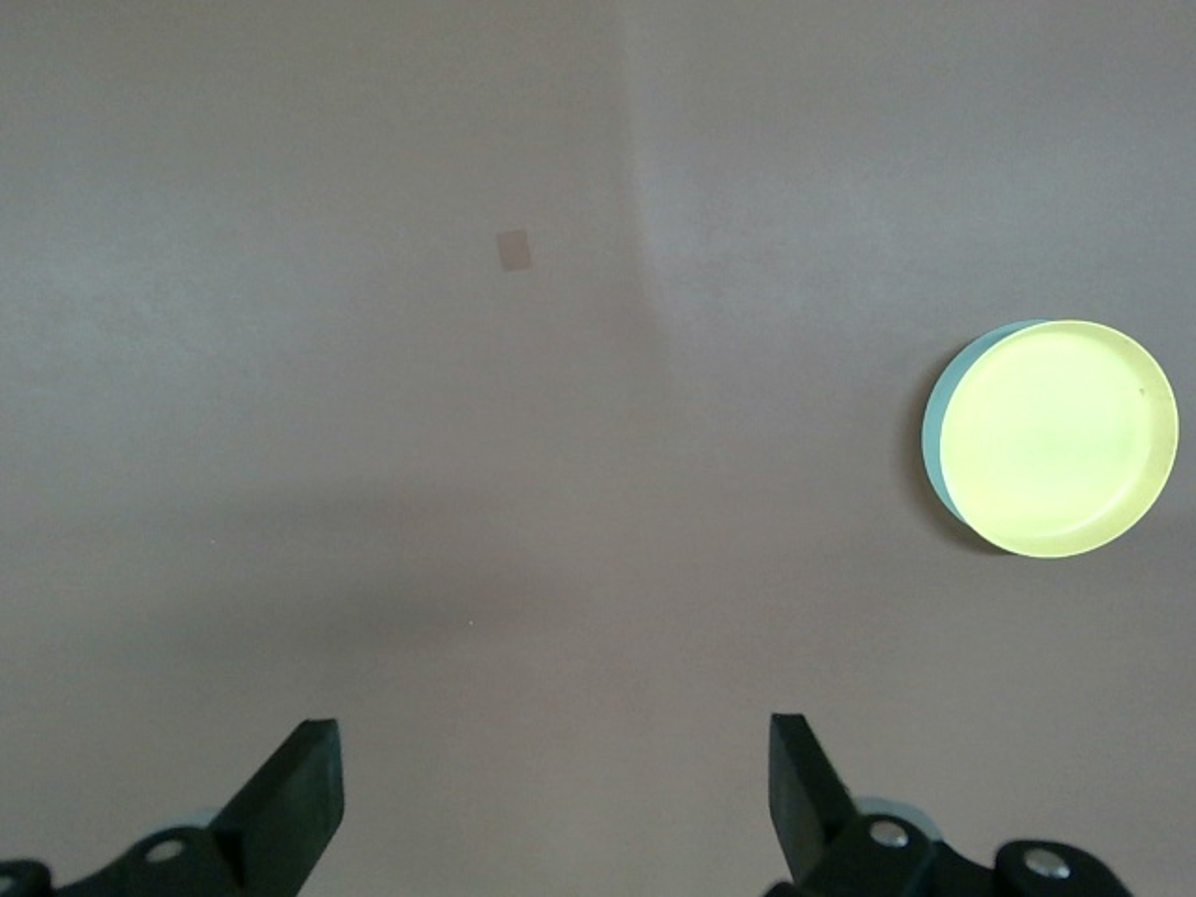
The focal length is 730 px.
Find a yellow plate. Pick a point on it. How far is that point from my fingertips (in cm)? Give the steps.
Where the fingertips would meet: at (558, 730), depth: about 16.4 cm
Yellow plate: at (1060, 421), depth: about 57.7 cm
Forward = object depth - fingertip depth = 57.7 - 16.4 = 41.3 cm
Right of the fingertips: about 37.7 cm
Down from the fingertips: about -9.1 cm
Total distance = sqrt(forward^2 + right^2 + down^2) = sqrt(41.3^2 + 37.7^2 + (-9.1)^2) = 56.7 cm
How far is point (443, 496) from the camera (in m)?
0.589
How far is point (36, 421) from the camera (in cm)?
57.7
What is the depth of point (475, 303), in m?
0.569
